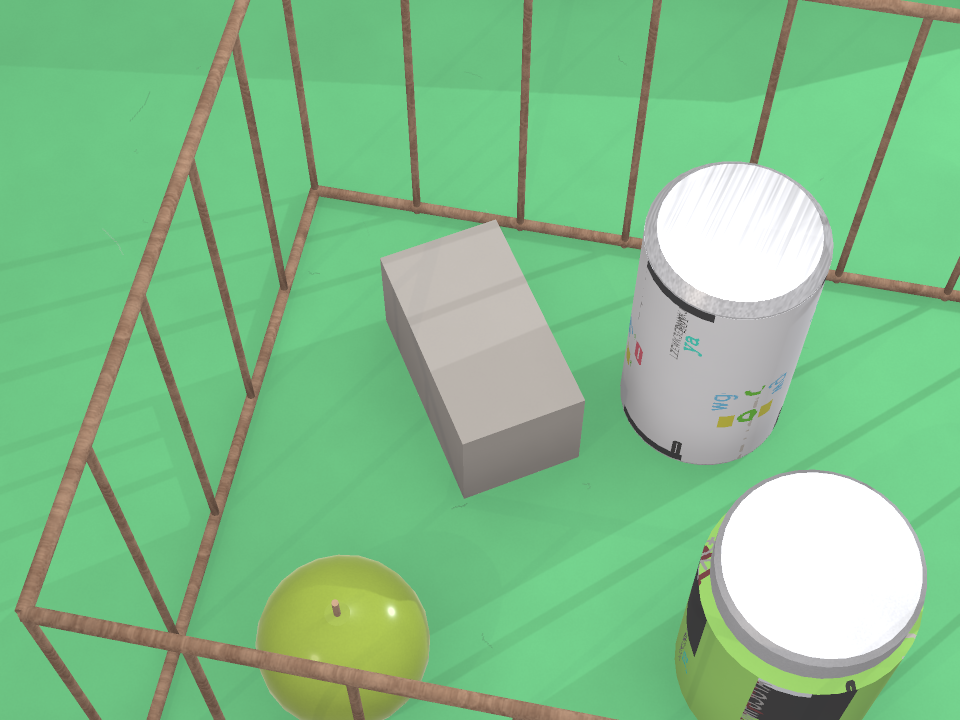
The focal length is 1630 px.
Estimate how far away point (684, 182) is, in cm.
57.7
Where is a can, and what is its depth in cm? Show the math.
Pixel: (721, 309)
Edge pixels: (636, 285), (804, 341)
Size in pixels = sqrt((804 - 636)^2 + (341 - 285)^2) = 177 px
Actual size: about 6.4 cm
Depth = focal length * actual size / size in pixels = 1630 * 6.4 / 177 = 58.9 cm
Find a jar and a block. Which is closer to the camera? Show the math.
Jar: at (801, 602), depth: about 51.9 cm
Block: at (482, 358), depth: about 62.6 cm
Compare the depths: 51.9 < 62.6
Answer: jar
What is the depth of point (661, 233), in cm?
56.6
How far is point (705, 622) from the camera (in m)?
0.540
